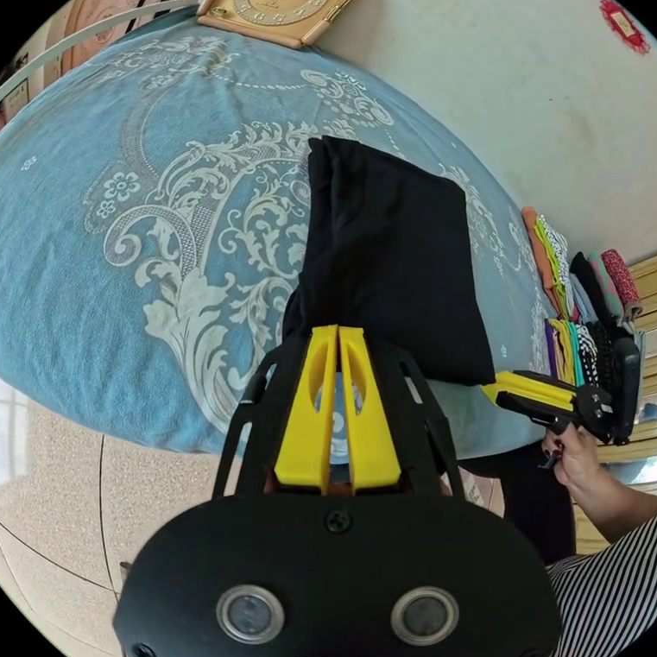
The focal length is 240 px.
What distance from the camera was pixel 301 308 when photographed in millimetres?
202

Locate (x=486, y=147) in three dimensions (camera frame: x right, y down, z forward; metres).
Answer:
(0.623, -0.738, 0.687)

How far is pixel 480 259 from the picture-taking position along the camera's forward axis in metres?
0.454

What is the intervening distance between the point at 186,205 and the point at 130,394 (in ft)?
0.574

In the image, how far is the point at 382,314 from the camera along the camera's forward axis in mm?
244

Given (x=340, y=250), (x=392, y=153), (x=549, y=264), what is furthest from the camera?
(x=549, y=264)

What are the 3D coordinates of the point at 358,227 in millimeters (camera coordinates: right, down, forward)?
(34, -115, 262)

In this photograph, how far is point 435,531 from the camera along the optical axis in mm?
41

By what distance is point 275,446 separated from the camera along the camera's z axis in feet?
0.222

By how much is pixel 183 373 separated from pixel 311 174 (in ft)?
0.847

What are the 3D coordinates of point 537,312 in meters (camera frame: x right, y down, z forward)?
(0.665, -0.060, 0.599)

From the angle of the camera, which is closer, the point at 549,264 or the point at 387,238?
the point at 387,238

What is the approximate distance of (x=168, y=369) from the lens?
6.11 inches

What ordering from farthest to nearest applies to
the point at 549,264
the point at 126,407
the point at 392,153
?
the point at 549,264, the point at 392,153, the point at 126,407

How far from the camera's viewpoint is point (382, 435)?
0.232ft

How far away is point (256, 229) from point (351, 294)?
0.114 meters

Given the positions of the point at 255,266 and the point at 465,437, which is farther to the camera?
the point at 465,437

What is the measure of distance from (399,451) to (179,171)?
11.90 inches

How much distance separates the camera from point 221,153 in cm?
22.8

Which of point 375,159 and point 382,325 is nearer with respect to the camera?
point 382,325

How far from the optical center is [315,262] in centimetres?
22.6

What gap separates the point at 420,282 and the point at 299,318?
171mm

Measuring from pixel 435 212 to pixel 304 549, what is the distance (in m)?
0.435
